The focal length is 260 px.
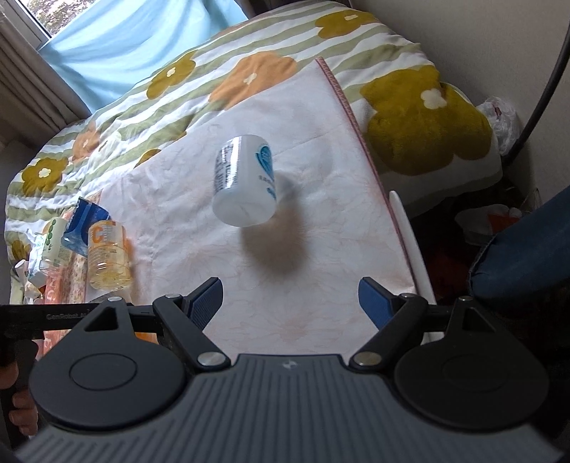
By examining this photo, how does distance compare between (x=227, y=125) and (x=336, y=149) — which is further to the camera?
(x=227, y=125)

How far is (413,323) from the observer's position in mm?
71

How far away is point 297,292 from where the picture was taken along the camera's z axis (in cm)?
22.2

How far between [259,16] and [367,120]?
970 mm

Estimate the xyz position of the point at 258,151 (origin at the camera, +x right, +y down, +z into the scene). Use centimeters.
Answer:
(-2.9, -6.3, 24.4)

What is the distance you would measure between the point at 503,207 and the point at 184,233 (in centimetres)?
67.3

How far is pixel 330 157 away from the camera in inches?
10.44

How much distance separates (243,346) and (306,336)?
60 millimetres

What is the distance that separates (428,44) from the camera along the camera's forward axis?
0.65m

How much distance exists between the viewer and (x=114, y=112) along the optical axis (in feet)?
3.12

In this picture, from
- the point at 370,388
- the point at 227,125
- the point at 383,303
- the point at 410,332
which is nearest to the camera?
the point at 370,388

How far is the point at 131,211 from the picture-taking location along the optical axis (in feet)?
1.15

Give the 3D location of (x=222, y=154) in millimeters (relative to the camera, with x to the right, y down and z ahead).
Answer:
(-64, -63, 248)

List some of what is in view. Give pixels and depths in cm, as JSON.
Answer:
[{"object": "cloth", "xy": [321, 285], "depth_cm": 21.7}]

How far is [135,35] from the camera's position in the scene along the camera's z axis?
1.02m

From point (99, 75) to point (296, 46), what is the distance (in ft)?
4.19

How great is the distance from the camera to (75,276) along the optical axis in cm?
34.8

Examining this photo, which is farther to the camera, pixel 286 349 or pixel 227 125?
pixel 227 125
